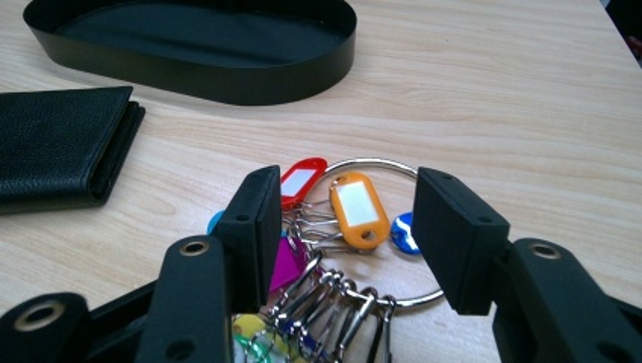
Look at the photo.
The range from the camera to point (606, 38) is 30.9cm.
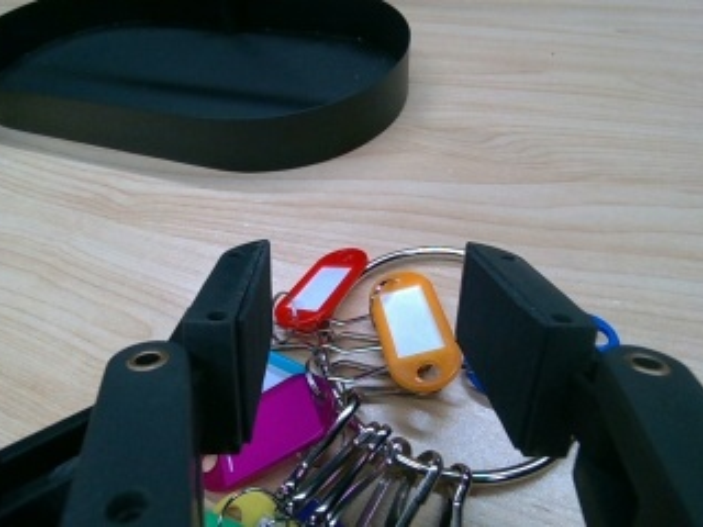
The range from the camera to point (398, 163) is 23.3cm.
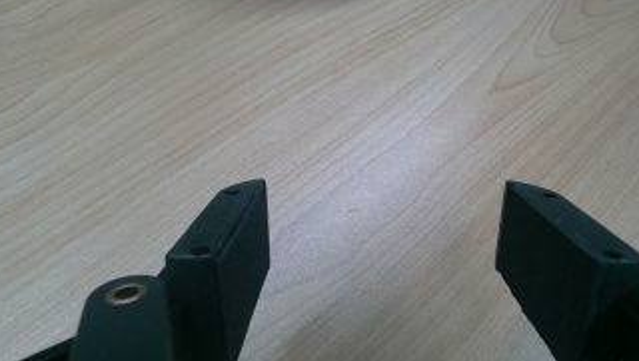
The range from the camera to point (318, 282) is 13.1cm.
